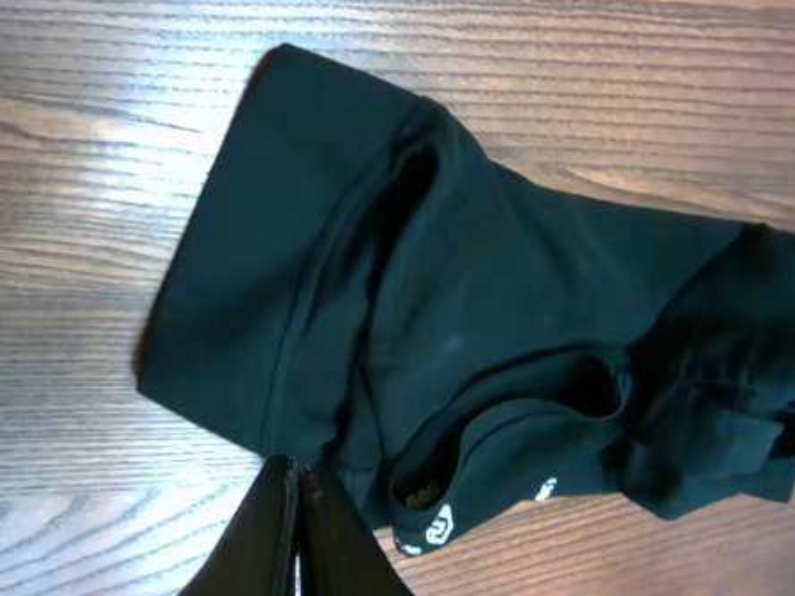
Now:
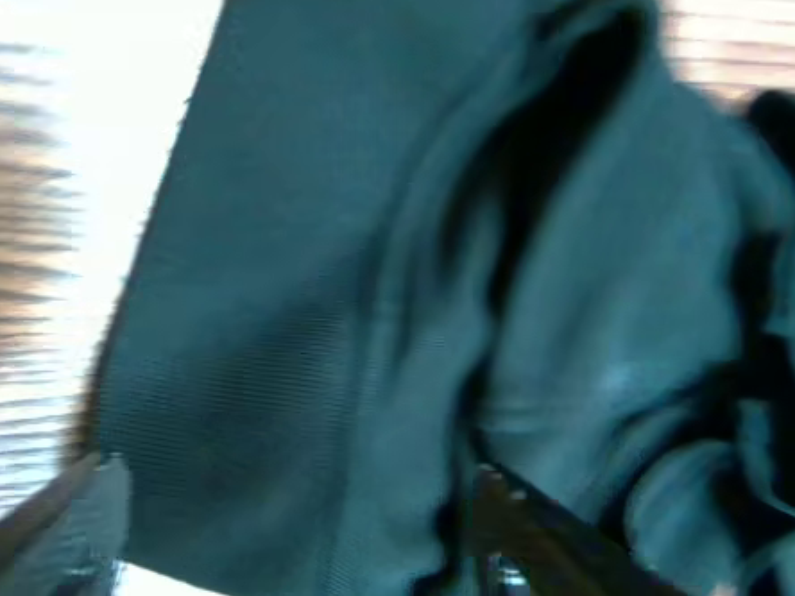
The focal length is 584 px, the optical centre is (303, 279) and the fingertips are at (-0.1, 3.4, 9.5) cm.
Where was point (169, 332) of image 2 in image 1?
[191, 290]
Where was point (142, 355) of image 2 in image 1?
[177, 301]
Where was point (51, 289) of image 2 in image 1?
[136, 263]
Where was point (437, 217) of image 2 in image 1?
[344, 242]
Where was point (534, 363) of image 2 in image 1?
[389, 326]
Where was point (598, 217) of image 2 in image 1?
[434, 248]
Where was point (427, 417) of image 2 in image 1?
[334, 353]
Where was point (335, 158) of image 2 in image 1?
[289, 206]
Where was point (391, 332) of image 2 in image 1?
[308, 302]
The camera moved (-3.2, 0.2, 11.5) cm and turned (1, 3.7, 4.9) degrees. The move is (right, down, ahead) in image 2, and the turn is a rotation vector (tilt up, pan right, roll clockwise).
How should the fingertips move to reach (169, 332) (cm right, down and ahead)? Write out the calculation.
In image 1: (191, 290)
Lens distortion: small
With the camera's turn undone = (191, 290) rotated by (-1, -3.7, -4.9) degrees = (153, 312)
Disparity in y = 312 − 332 = -20 px
Pixels from centre = 312 − 279 = 33 px
Depth = (focal length × move down − pixels from centre × move ahead) ÷ disparity = (584 × 0.2 − 33 × 11.5) ÷ (-20) = (116.8 − 379.5) ÷ (-20) = -262.7 ÷ (-20) = 13.1 cm
Right of the camera = (x − centre x) × depth ÷ focal length = (169 − 303) × 13.1 ÷ 584 = -3.0 cm
Down from the camera = (y − centre y) × depth ÷ focal length = (332 − 279) × 13.1 ÷ 584 = 1.2 cm
From the fingertips = (right, down, depth) − fingertips = (-3.0, 1.2, 13.1) − (-0.1, 3.4, 9.5) = (-2.9, -2.2, 3.6) cm
Would closing now pinch that exact spot? no
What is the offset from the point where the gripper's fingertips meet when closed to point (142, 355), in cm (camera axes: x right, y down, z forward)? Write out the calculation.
In image 1: (177, 301)
Lens distortion: small
With the camera's turn undone = (177, 301) rotated by (-1, -3.7, -4.9) degrees = (140, 324)
Disparity in y = 324 − 355 = -31 px
Pixels from centre = 324 − 279 = 45 px
Depth = (focal length × move down − pixels from centre × move ahead) ÷ disparity = (584 × 0.2 − 45 × 11.5) ÷ (-31) = (116.8 − 517.5) ÷ (-31) = -400.7 ÷ (-31) = 12.9 cm
Right of the camera = (x − centre x) × depth ÷ focal length = (142 − 303) × 12.9 ÷ 584 = -3.6 cm
Down from the camera = (y − centre y) × depth ÷ focal length = (355 − 279) × 12.9 ÷ 584 = 1.7 cm
From the fingertips = (right, down, depth) − fingertips = (-3.6, 1.7, 12.9) − (-0.1, 3.4, 9.5) = (-3.5, -1.7, 3.4) cm
Would closing now pinch that exact spot? no
